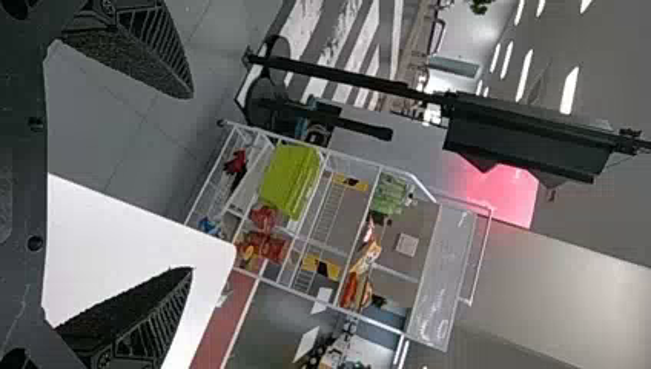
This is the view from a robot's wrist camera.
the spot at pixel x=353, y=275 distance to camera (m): 1.495
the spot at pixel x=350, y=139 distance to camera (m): 2.526
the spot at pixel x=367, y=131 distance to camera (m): 1.940
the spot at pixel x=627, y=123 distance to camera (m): 3.790
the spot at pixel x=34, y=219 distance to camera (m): 0.086
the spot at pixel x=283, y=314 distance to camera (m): 4.428
